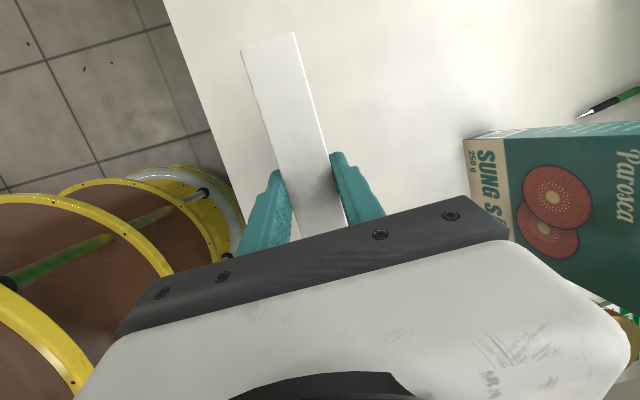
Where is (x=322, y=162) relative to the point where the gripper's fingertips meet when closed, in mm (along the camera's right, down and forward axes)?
(9, -5, -27)

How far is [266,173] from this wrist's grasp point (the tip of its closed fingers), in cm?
14.0

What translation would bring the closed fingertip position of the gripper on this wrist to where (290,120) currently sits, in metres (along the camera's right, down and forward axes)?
(-0.011, -0.031, -0.034)

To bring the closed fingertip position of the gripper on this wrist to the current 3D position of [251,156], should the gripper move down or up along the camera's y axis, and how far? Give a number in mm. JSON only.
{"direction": "up", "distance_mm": 36}

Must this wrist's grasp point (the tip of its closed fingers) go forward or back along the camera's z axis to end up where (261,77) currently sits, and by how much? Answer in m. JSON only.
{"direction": "back", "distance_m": 0.040}

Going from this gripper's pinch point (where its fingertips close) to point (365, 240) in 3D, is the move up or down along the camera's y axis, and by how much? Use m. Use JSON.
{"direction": "down", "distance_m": 0.032}

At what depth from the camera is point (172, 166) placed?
100.1 centimetres

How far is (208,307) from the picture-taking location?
2.50 inches

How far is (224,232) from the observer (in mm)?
1000

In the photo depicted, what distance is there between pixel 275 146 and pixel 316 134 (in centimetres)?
2.8

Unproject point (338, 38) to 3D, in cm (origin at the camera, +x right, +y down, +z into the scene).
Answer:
(2.2, -19.2, 27.6)

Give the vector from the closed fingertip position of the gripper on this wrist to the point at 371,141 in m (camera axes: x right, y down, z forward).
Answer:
(0.076, -0.057, 0.122)

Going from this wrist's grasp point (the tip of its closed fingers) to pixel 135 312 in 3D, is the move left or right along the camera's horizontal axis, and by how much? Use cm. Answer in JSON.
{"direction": "left", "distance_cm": 4.8}

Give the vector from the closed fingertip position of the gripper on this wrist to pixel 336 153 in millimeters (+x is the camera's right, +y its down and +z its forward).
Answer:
(20, -14, -13)

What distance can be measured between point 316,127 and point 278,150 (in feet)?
0.097

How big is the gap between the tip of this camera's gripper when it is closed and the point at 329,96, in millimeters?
153

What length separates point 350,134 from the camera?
0.303m

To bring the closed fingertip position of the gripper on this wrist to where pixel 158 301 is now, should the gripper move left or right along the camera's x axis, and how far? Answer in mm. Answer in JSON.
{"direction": "left", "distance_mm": 42}

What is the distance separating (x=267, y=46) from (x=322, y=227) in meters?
0.121

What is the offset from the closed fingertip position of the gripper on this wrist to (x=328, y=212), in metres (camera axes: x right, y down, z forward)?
(0.014, 0.029, -0.018)
